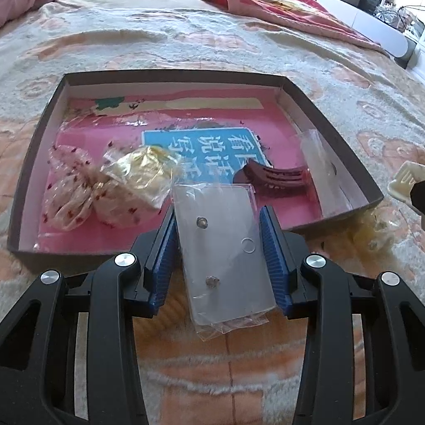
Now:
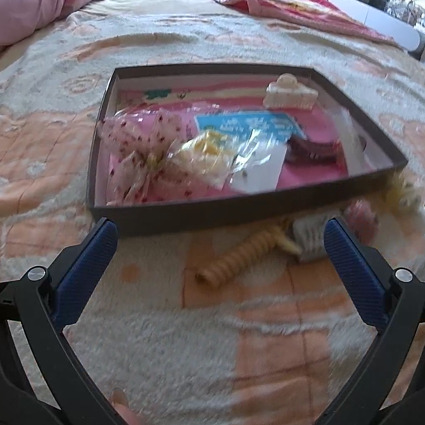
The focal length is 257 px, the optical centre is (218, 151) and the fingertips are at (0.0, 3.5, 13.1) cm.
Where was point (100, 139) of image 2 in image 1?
[34, 159]
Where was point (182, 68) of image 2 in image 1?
[139, 74]
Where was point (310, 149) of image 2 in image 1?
[269, 179]
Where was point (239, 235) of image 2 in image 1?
[173, 284]
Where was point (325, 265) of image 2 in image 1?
[269, 321]
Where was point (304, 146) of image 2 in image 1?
[262, 176]
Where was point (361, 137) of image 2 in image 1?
[332, 164]
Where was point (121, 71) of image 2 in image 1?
[71, 76]
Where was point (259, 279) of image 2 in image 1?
[189, 335]
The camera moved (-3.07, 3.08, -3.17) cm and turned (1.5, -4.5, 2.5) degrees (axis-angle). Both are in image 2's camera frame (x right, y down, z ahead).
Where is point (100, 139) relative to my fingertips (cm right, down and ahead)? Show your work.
In image 1: (34, 159)
Lens distortion: too large to triangulate
Depth ~ 20.4 cm
Right of the camera ~ -10.2 cm
Down from the camera ~ -1.0 cm
From the fingertips = (right, down, depth) - fingertips = (-10.2, -1.0, 20.4) - (0.0, 3.5, 13.1) = (-10.2, -4.5, 7.3) cm
If I closed now, would that point be between the fingertips? no
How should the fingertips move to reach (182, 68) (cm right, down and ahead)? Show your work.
In image 1: (139, 74)
Lens distortion: too large to triangulate
Depth ~ 33.2 cm
Right of the camera ~ -4.9 cm
Down from the camera ~ -11.2 cm
From the fingertips = (right, down, depth) - fingertips = (-4.9, -11.2, 33.2) - (0.0, 3.5, 13.1) = (-4.9, -14.7, 20.1) cm
If I closed now, would that point be between the fingertips? no
